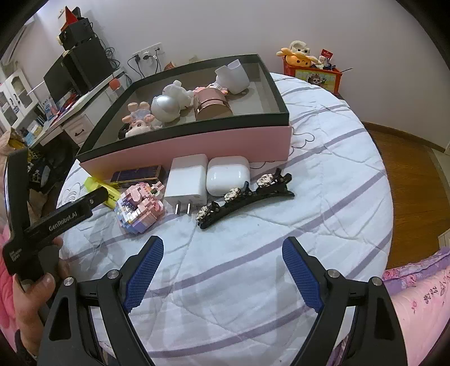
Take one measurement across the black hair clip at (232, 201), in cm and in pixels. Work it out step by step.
True size: about 8.8 cm
Opposite edges: (197, 214), (290, 180)
Size in the image = sqrt((290 - 197)^2 + (214 - 180)^2) = 99 px
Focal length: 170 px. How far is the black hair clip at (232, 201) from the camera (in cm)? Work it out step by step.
Distance from the camera = focal length * true size / size in the image = 170 * 8.8 / 99 = 15.1 cm
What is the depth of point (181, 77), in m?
0.299
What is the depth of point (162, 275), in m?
0.136
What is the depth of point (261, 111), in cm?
22.7
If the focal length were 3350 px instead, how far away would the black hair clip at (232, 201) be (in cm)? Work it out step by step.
Distance from the camera = focal length * true size / size in the image = 3350 * 8.8 / 99 = 297.8 cm
